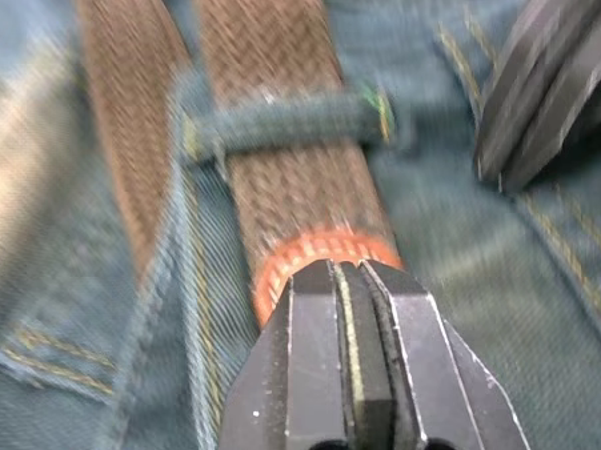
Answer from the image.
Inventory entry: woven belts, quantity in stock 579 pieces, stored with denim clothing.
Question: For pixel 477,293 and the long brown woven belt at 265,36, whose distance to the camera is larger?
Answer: The long brown woven belt at 265,36

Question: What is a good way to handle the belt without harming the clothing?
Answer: Grip the belt firmly near its end and pull it gently in line with the loop, without pinching the denim.

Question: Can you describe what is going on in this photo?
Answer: A close-up shows blue denim clothing with a brown woven belt threaded through a belt loop. Dark gripper fingers are at the belt's orange tip and near the right edge. The denim has yellowish stitching, and parts of the view are blurry.

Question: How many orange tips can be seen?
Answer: One

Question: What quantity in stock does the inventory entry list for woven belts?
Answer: 579 pieces

